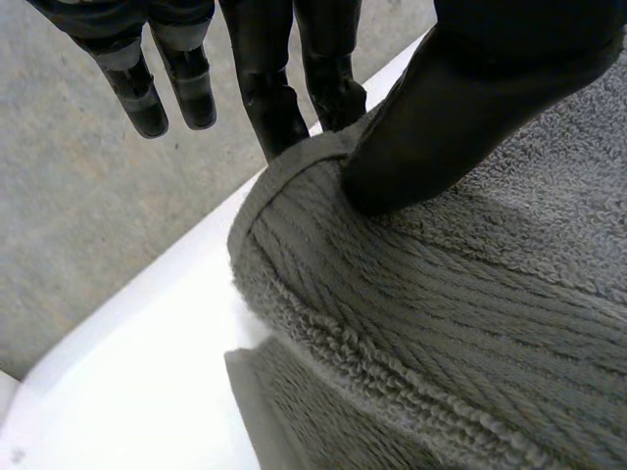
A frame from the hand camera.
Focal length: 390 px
Less than 100 cm between the lens and pixel x=178, y=127?

Yes

What is the Euclidean distance between pixel x=178, y=127 and pixel x=148, y=198? I need it in centimetres. A rough figure will do.

11 cm

Between pixel x=45, y=20 and pixel x=34, y=206, how far is it? I need it in centimetres. A rough figure will do.

22 cm

So how far away from us is pixel x=148, y=198 in this picture? I need it in centimetres. A rough figure will do.

53 cm

how far away is pixel x=45, y=20 from the camera in this shot
I need it in centimetres. A rough figure will do.

44 cm

how far away is pixel x=34, y=206 from the camera in this shot
I need it in centimetres. A rough figure will do.

47 cm

